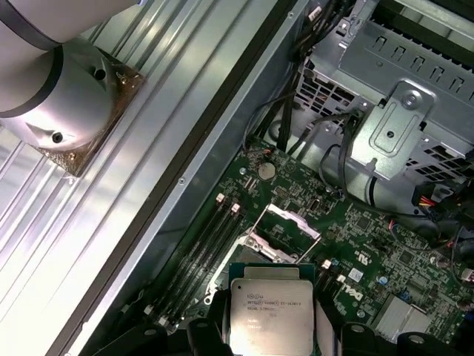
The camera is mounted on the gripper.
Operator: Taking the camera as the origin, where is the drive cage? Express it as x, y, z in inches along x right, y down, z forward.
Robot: (5.7, -2.2, 10.0)
